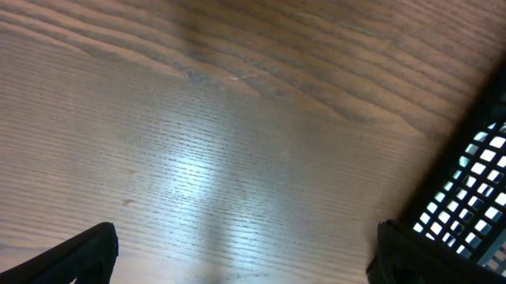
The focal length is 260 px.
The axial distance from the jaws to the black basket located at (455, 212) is 94 millimeters.
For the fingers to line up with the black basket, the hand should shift 168 millimeters right.
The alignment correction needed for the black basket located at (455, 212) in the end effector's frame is 168 millimeters right and 74 millimeters down.
